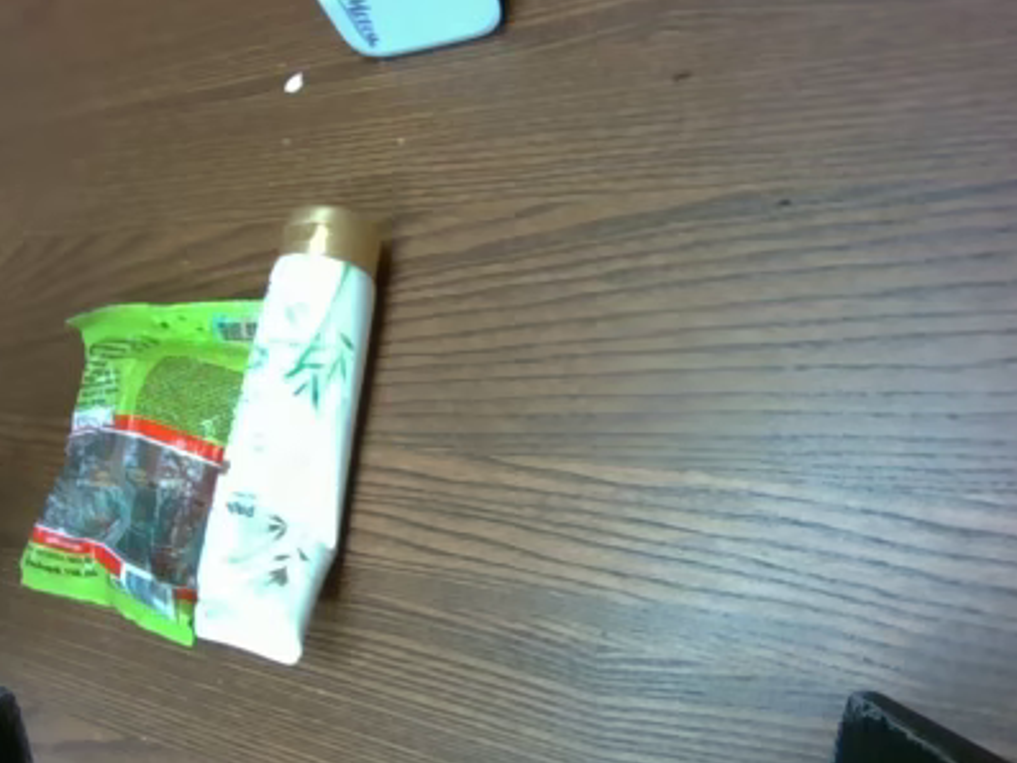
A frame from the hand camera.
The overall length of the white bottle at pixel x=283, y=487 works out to 0.20m.
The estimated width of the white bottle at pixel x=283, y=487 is 0.05m.
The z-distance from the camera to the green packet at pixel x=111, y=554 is 0.42m.
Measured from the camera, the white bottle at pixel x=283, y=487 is 0.37m away.
